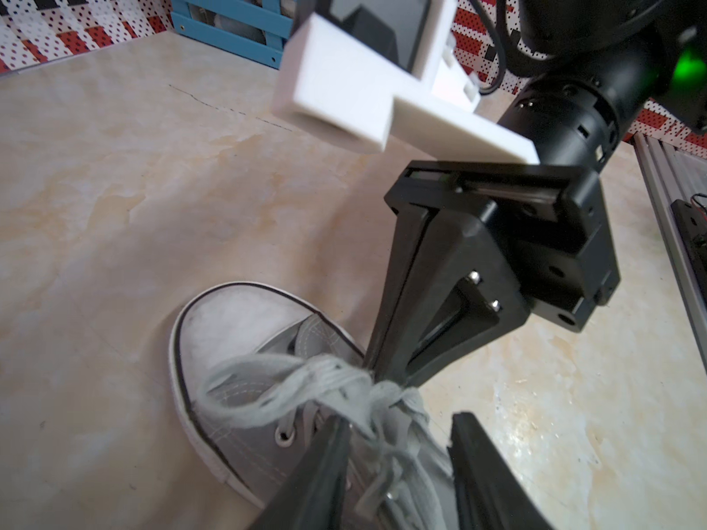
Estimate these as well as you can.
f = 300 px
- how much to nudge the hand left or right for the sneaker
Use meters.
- Should be 0.069 m to the left.
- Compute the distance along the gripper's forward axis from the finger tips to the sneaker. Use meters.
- I'd say 0.067 m.
